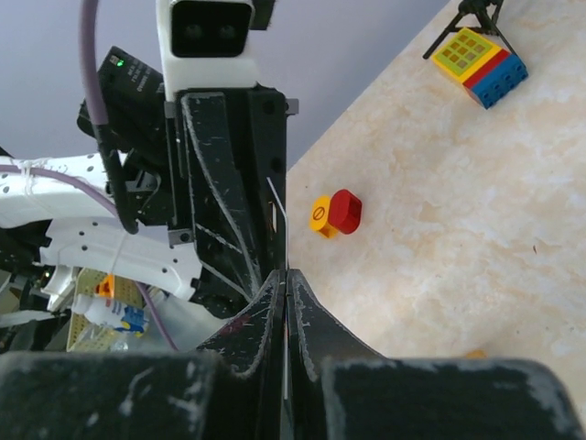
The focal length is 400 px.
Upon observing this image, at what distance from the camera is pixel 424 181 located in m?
0.547

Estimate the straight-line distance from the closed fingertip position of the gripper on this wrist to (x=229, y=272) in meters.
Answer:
0.076

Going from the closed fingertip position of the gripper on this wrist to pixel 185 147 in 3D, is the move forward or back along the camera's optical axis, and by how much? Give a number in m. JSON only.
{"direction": "forward", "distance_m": 0.062}

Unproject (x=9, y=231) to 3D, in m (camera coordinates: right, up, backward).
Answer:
(-0.319, -0.013, -0.446)

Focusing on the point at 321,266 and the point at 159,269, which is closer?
the point at 159,269

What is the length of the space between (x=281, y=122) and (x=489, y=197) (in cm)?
34.2

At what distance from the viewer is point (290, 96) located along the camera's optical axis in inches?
30.61

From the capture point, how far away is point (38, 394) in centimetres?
3.1

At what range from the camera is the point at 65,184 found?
0.387 m

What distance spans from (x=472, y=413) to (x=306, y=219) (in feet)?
2.180

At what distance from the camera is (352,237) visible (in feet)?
1.953

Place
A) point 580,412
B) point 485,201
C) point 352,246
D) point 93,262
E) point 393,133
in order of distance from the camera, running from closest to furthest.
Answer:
point 580,412 → point 485,201 → point 93,262 → point 352,246 → point 393,133

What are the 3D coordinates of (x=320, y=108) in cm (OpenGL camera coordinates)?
(5.5, 22.6, -80.5)

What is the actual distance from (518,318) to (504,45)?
1.230ft

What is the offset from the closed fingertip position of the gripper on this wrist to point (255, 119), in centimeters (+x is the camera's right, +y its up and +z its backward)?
(-1.8, 7.6, -6.8)

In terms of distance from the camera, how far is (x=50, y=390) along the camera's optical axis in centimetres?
3.2

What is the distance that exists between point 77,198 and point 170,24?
0.840 feet

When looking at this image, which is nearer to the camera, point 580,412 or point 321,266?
point 580,412

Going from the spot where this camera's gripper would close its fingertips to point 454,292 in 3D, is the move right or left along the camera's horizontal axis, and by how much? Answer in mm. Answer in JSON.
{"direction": "right", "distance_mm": 184}

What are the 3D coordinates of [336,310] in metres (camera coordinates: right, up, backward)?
(0.061, -0.126, -0.552)

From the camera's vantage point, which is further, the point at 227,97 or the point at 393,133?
the point at 393,133

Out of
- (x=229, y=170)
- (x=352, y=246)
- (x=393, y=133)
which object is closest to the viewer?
(x=229, y=170)

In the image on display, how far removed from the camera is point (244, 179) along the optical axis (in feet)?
0.732

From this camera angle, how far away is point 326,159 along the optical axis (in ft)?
2.405

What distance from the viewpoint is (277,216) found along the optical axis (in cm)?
20.9

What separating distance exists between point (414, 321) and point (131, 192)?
337mm

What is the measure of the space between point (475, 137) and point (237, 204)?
0.426 m
